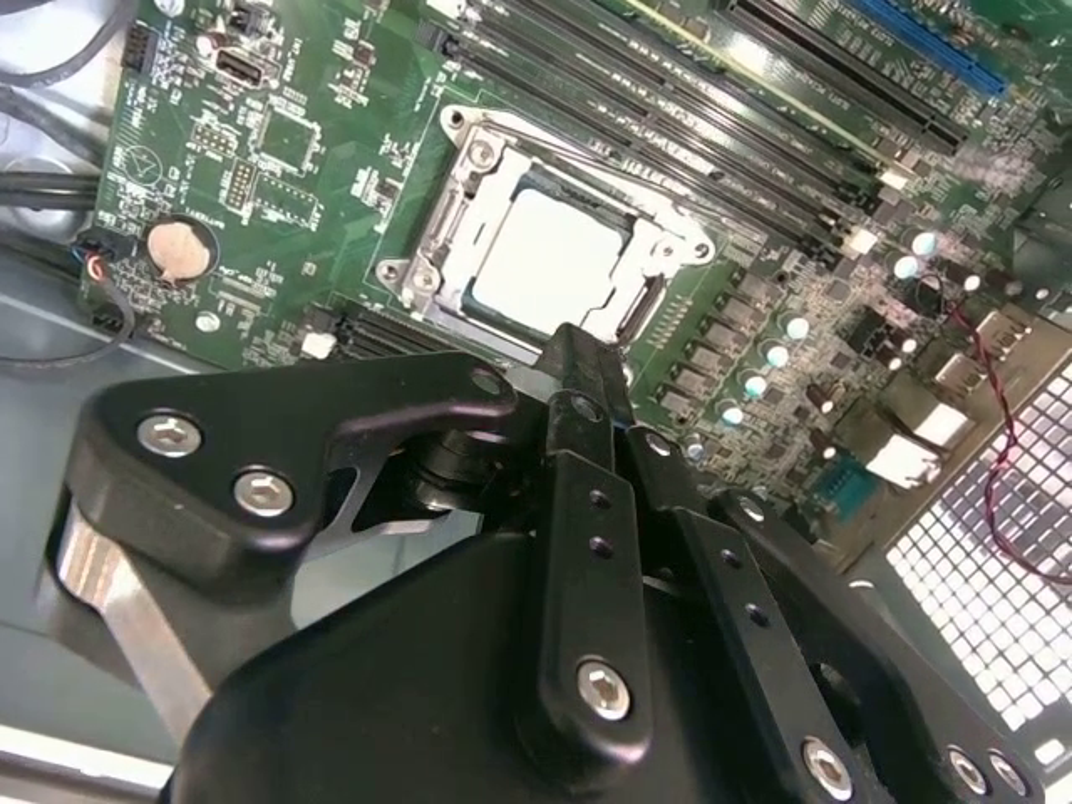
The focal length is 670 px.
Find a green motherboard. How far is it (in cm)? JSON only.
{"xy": [831, 166], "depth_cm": 22.0}
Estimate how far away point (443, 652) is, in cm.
7.0
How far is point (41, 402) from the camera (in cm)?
19.8
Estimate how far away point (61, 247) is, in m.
0.242
